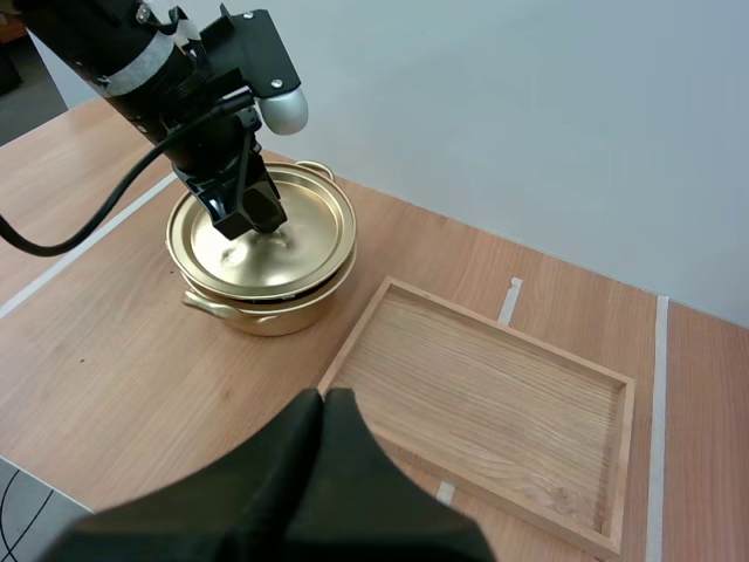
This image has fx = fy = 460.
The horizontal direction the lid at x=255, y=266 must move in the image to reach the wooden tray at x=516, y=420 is right.
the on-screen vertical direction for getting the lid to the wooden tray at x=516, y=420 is down
